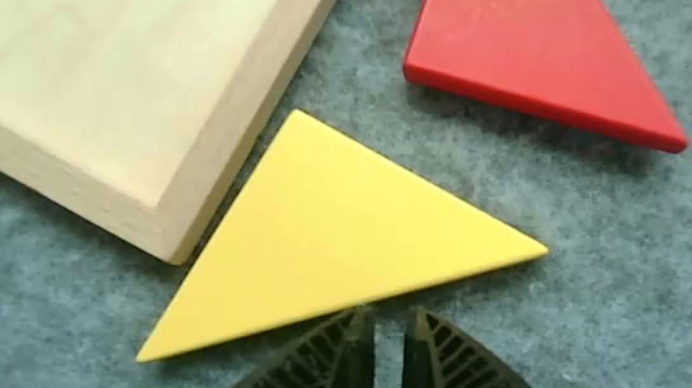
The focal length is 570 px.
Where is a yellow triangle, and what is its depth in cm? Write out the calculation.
Position in the image: (329, 230)
Edges: (291, 114), (342, 307)
Span in the image = sqrt((342 - 291)**2 + (307 - 114)**2) = 200 px
True span ~ 4.7 cm
Depth = focal length * true span / span in the image = 570 * 4.7 / 200 = 13.4 cm
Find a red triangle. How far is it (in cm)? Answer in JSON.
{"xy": [516, 33], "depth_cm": 13.3}
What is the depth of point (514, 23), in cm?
13.3
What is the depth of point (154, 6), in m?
0.146
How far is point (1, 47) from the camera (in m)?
0.145
